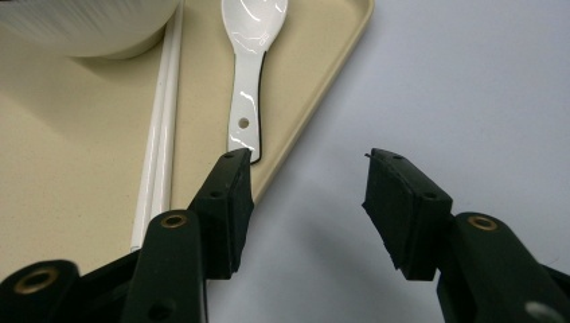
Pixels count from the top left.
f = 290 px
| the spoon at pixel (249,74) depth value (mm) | 196 |
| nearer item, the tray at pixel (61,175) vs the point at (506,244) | point at (506,244) |
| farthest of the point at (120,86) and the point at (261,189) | point at (120,86) |
